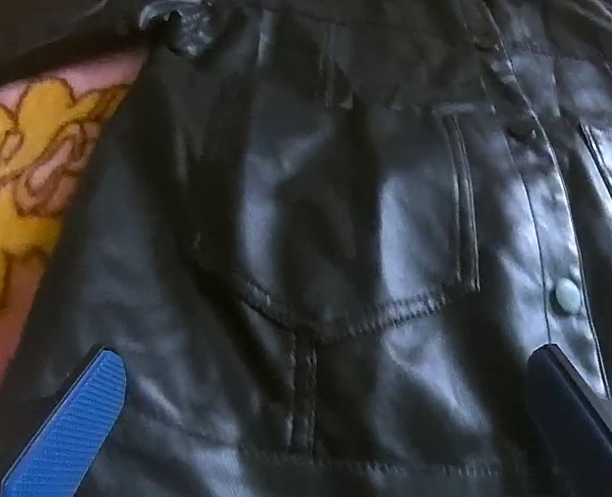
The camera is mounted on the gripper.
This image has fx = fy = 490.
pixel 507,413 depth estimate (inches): 7.0
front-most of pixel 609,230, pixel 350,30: pixel 609,230
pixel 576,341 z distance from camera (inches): 7.7
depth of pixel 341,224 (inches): 8.5
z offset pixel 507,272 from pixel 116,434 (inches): 2.4
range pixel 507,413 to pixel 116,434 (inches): 5.8
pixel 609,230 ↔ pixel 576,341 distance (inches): 2.9
